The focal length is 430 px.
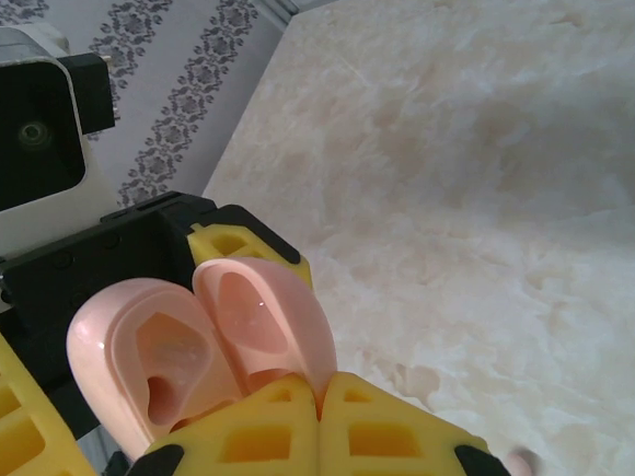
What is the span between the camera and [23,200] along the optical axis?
0.409 feet

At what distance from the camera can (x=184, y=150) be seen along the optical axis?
762mm

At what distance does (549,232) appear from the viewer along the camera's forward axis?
0.288 metres

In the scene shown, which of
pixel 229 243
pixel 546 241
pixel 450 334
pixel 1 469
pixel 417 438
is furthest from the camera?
pixel 450 334

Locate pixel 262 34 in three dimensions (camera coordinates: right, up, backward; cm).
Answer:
(-10.3, 37.9, -79.7)

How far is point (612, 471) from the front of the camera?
0.716 feet

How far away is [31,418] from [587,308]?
0.276 m

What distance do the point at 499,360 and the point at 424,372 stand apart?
57 mm

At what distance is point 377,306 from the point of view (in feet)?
1.206

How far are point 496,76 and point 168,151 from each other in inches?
22.04

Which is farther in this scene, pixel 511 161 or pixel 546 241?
pixel 511 161

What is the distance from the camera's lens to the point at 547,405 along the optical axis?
25.0 cm

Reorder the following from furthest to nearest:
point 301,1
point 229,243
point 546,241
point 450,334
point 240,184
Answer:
1. point 301,1
2. point 240,184
3. point 450,334
4. point 546,241
5. point 229,243

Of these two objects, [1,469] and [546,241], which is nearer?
[1,469]

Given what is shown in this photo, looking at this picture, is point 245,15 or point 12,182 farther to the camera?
point 245,15

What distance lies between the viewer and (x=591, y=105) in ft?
0.985

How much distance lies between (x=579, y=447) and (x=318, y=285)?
25.4cm

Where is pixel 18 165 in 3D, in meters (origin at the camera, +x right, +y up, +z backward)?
(-0.083, 0.020, -0.118)

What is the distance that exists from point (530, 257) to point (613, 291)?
5.4 centimetres

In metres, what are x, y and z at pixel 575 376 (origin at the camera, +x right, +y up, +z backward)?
(0.148, -0.080, -0.245)

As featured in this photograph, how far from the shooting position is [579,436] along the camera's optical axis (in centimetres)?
23.3

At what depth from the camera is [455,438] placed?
6.5 centimetres

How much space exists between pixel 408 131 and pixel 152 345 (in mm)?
379
